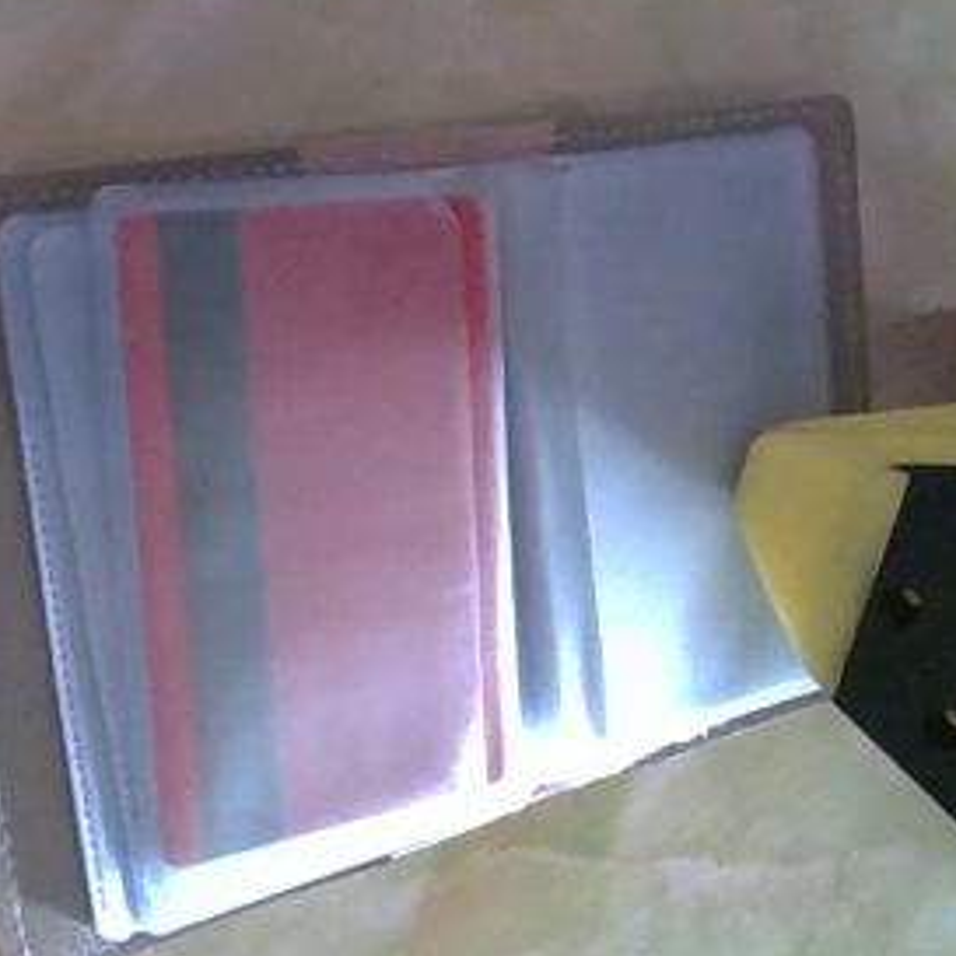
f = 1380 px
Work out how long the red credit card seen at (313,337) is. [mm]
85 mm
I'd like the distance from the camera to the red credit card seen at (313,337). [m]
0.186 m
